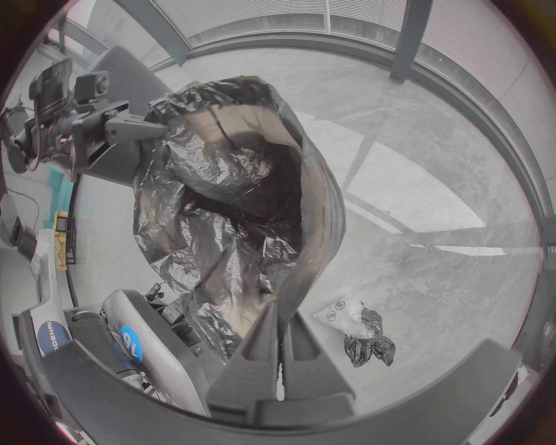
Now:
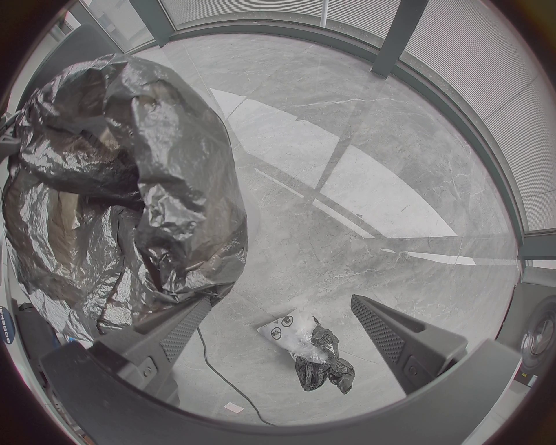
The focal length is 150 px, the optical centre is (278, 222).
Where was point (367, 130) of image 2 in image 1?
[393, 138]
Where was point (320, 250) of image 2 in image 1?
[362, 246]
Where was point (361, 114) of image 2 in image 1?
[386, 123]
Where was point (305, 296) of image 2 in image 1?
[351, 285]
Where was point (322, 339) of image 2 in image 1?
[369, 318]
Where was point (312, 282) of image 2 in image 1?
[357, 272]
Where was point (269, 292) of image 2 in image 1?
[322, 283]
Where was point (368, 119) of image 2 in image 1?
[393, 127]
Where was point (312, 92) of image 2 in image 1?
[341, 106]
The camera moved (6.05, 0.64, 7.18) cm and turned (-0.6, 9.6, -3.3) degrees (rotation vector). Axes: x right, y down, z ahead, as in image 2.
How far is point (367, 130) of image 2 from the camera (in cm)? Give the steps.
In image 1: (393, 138)
Lens distortion: too large to triangulate
Depth ~ 32.8 cm
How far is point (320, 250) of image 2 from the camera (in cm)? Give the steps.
In image 1: (362, 246)
Lens distortion: too large to triangulate
Depth ~ 31.0 cm
